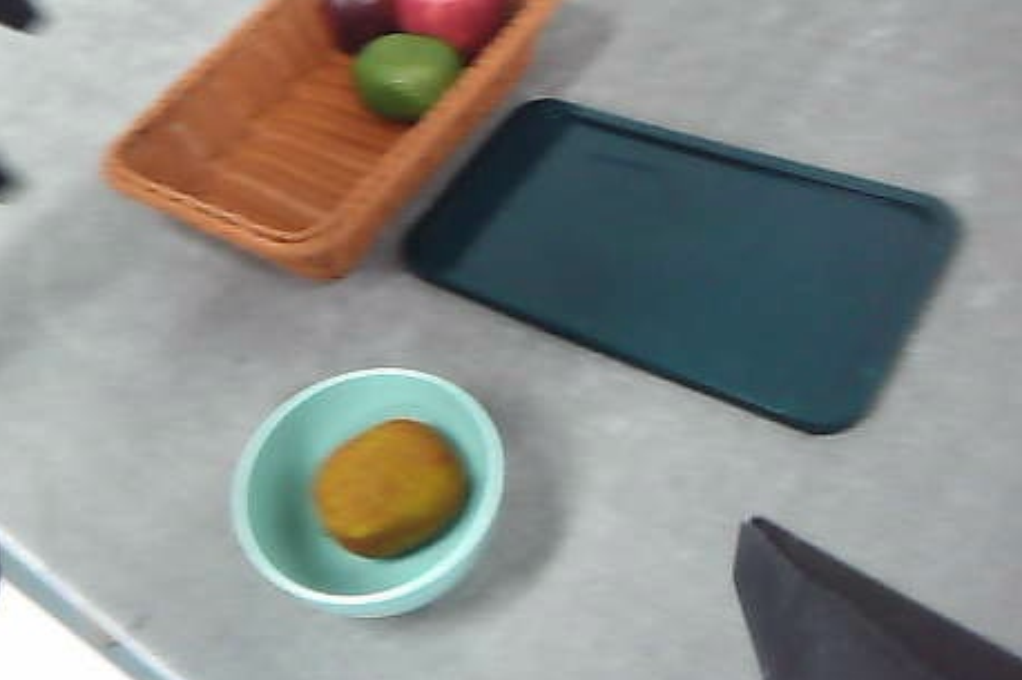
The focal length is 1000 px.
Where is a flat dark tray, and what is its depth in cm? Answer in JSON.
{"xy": [683, 255], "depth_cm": 55.5}
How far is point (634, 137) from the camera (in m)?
0.62
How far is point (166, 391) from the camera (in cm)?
58.1
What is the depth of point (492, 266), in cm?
58.2
